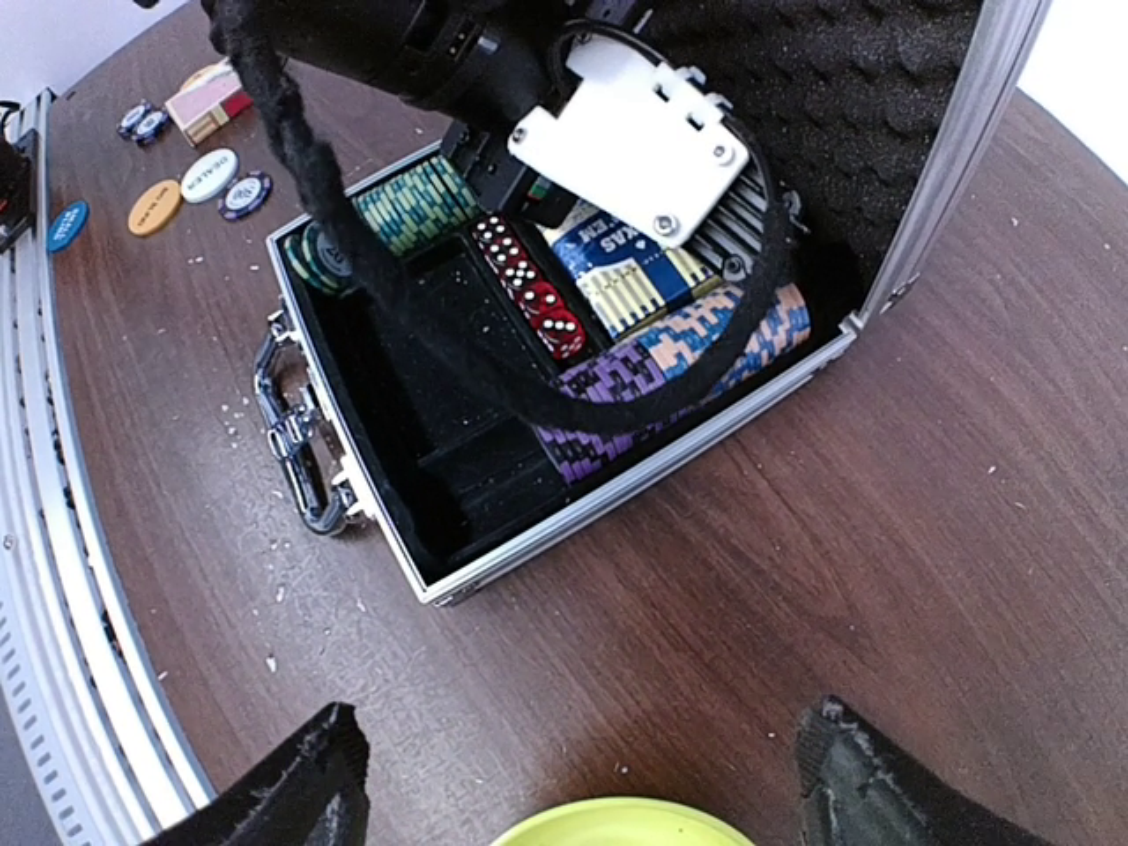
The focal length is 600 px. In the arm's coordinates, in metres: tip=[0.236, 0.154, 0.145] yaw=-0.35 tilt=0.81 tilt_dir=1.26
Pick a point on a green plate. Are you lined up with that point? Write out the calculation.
Green plate: pixel (596, 820)
Spot straight below the gripper: (596, 694)
Gap right in the image: about -0.001 m
Gap up in the image: about -0.048 m
Image right, in the arm's axes = (cos(yaw), sin(yaw)) = (cos(-0.35), sin(-0.35)) = (0.939, -0.343)
Image up, in the arm's axes = (-sin(yaw), cos(yaw)) = (0.343, 0.939)
Move = gap right * image right + gap up * image up = -0.001 * (0.939, -0.343) + (-0.048) * (0.343, 0.939) = (-0.017, -0.045) m
Goal = tip + move = (0.236, 0.154) + (-0.017, -0.045) = (0.219, 0.109) m
Length of the move = sqrt((-0.017)^2 + (-0.045)^2) = 0.048 m
Lined up (within 0.02 m)? 0.048 >= 0.02, so no
